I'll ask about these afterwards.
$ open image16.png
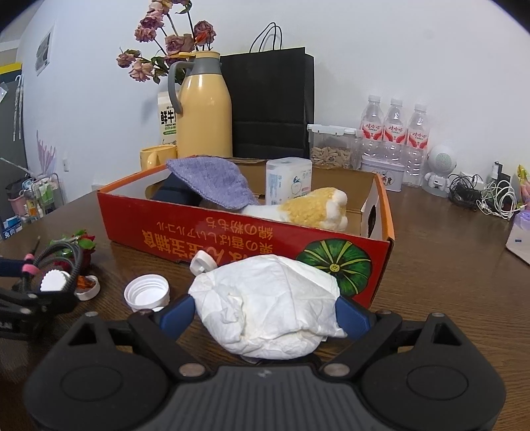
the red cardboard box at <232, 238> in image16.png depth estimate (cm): 19.9
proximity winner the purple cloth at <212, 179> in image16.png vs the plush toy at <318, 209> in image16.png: plush toy
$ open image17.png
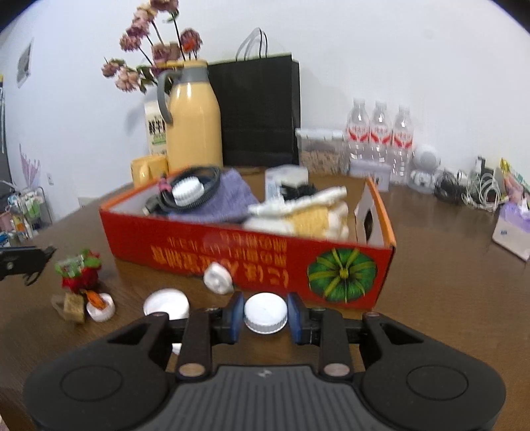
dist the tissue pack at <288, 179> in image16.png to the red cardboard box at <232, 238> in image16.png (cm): 13.3
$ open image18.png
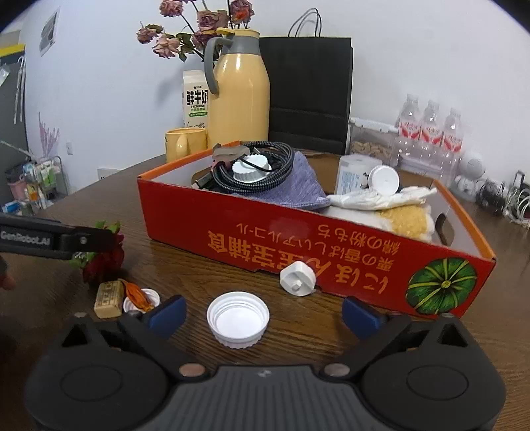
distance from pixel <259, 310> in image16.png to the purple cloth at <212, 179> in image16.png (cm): 20.2
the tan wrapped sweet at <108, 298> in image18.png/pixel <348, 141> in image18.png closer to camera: tan wrapped sweet at <108, 298> in image18.png
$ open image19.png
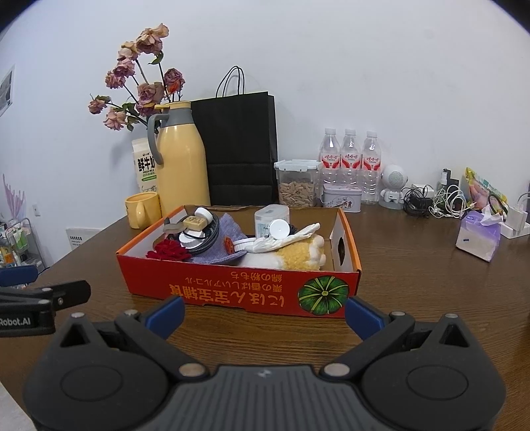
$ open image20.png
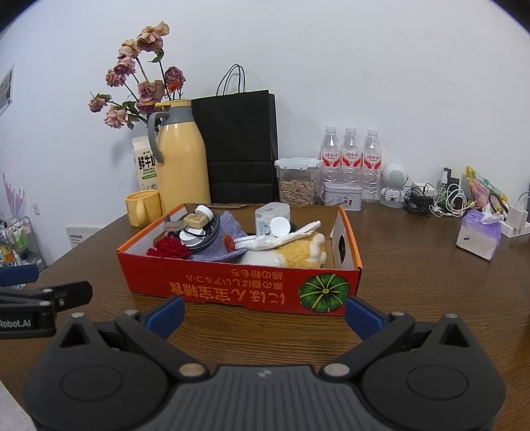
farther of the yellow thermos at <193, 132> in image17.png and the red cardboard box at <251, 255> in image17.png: yellow thermos
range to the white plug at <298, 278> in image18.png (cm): 18.4
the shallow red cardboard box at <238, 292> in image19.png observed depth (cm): 28.6
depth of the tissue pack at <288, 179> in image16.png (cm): 29.5
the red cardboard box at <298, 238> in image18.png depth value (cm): 17.5
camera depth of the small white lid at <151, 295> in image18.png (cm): 16.9
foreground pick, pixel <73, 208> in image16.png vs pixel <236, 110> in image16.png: pixel <73, 208> in image16.png
